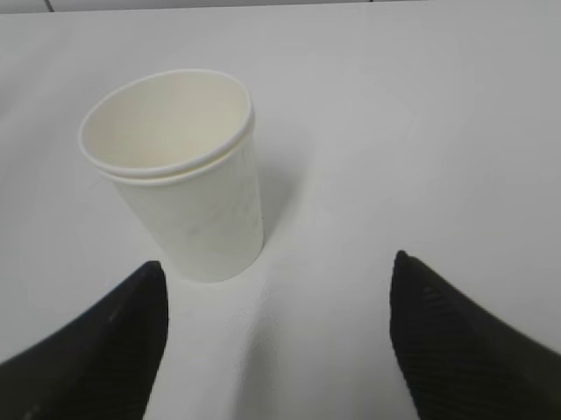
Could you tell me the width of the cup?
0.064 m
How long is the cup from one end to the other?
0.101 m
